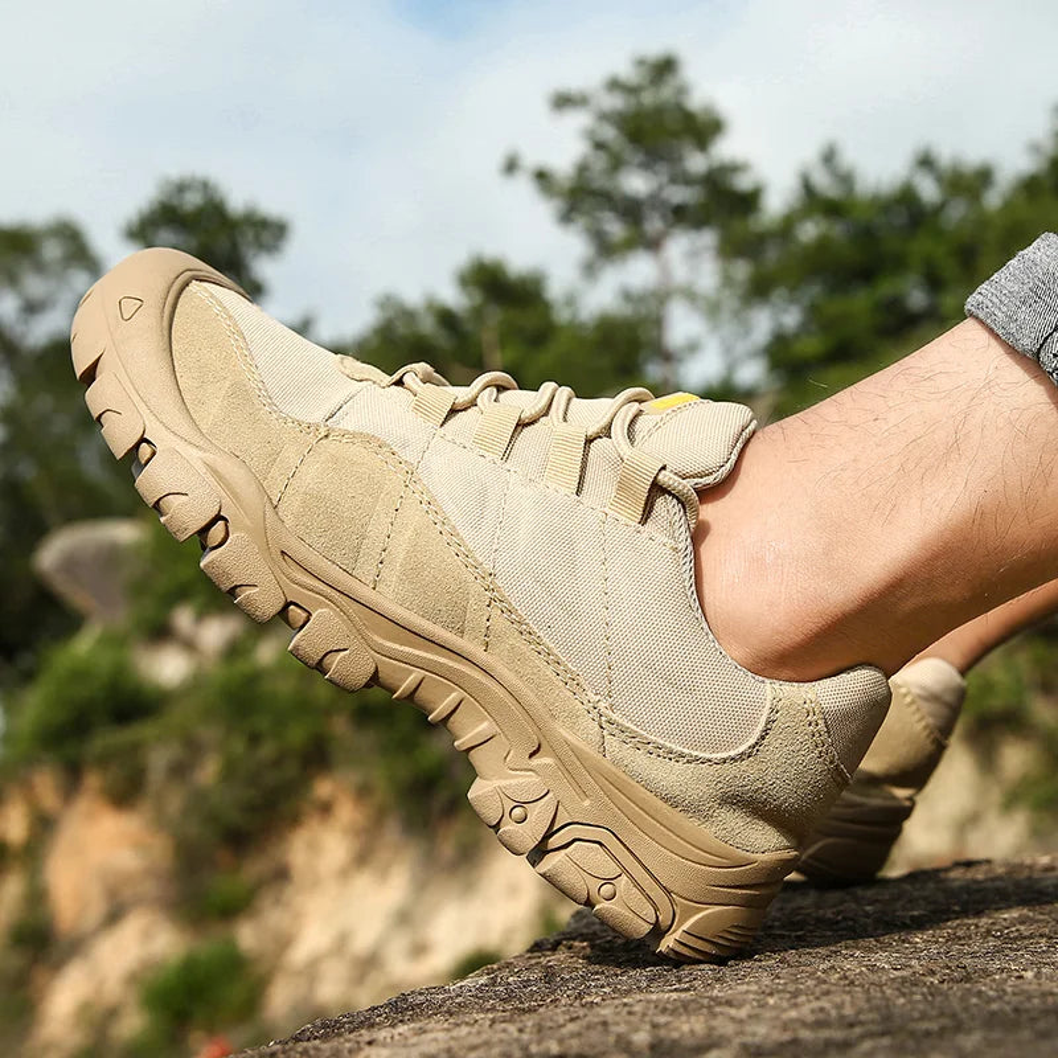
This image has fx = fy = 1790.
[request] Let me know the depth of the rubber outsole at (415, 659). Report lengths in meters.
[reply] Approximately 0.577 meters.
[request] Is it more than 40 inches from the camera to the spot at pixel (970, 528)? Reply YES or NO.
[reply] NO.
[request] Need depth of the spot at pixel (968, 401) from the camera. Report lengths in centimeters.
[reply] Approximately 55.0 centimeters.
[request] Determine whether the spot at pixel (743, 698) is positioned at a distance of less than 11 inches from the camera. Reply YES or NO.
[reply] NO.
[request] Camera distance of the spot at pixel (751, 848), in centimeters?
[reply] Approximately 57.1 centimeters.
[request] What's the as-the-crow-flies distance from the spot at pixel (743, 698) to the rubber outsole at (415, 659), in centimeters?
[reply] Approximately 10.5 centimeters.
